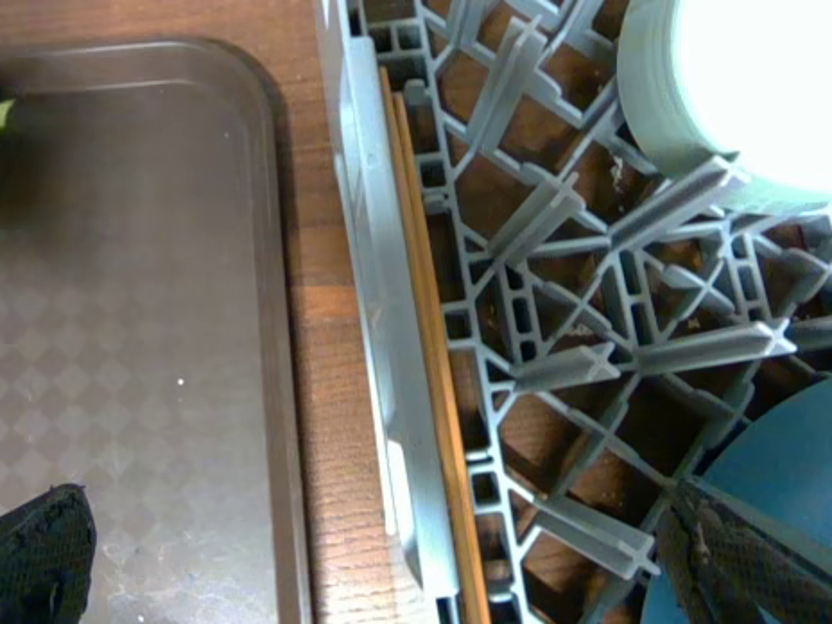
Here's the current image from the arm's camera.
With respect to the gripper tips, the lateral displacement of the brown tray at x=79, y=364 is 13 cm left.
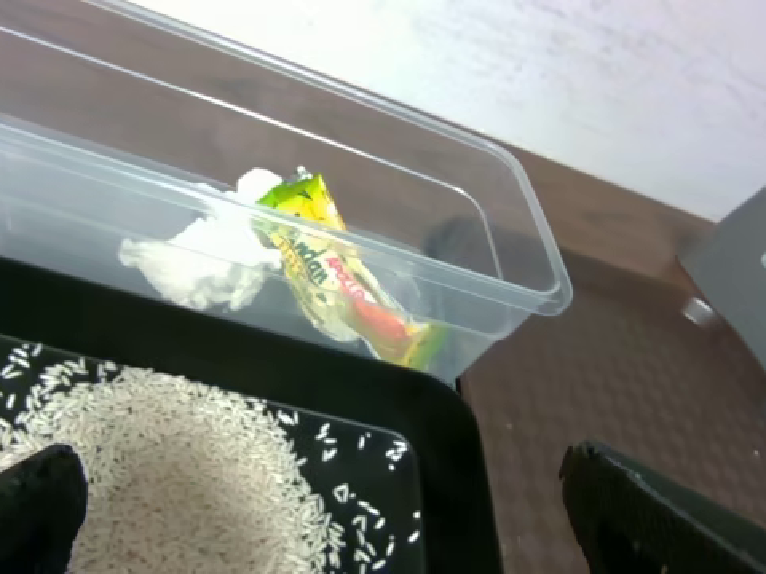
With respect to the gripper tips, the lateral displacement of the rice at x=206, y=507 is 5 cm left.
